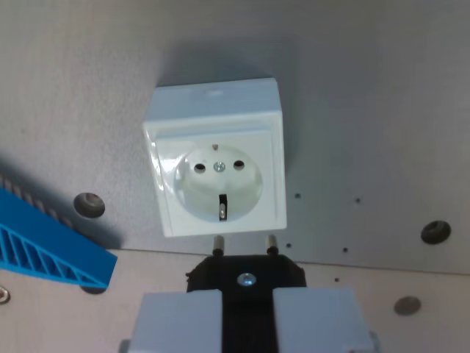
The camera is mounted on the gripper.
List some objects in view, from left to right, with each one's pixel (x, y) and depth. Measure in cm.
1. blue plastic part: [32, 243], 23.9 cm
2. white power socket: [216, 150], 20.9 cm

